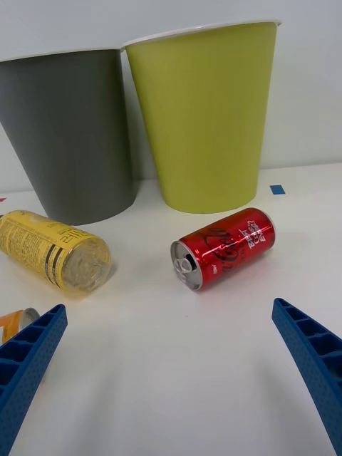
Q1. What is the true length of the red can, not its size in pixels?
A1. 11.1 cm.

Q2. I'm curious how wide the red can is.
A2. 5.0 cm.

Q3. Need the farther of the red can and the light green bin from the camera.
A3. The light green bin.

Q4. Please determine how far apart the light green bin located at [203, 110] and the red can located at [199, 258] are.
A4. 19.1 cm.

